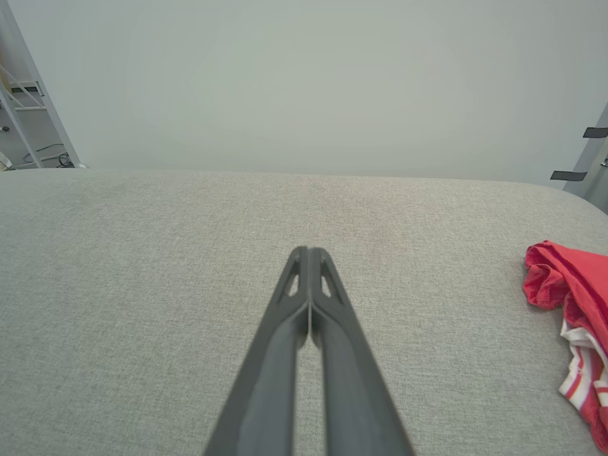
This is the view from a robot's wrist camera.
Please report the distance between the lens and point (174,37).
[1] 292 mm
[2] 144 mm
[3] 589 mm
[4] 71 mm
[3]

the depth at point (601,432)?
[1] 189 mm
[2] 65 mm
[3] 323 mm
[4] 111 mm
[1]

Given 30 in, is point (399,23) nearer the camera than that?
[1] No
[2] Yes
[2]

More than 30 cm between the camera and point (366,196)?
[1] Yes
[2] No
[1]

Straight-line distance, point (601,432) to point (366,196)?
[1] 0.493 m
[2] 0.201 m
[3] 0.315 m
[3]

